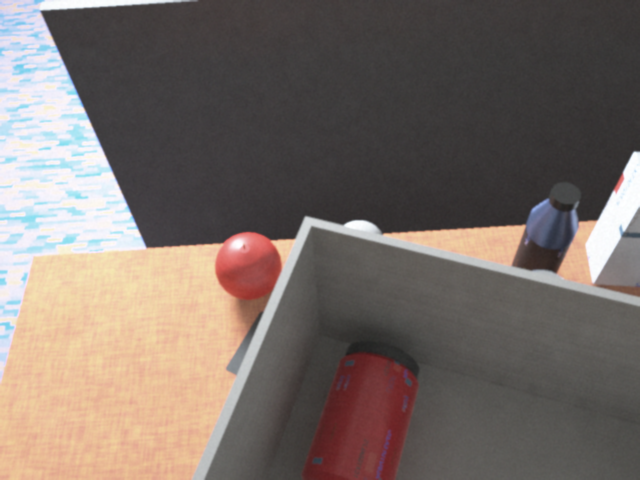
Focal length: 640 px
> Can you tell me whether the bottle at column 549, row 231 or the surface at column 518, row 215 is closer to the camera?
the bottle at column 549, row 231
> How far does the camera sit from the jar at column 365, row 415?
61.1 centimetres
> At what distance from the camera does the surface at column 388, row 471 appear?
59.9 centimetres
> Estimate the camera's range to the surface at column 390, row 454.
60.5 centimetres
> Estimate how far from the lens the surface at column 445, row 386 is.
71.8 centimetres
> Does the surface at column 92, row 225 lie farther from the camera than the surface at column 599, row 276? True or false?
true
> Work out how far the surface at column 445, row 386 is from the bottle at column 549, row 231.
20.6 centimetres
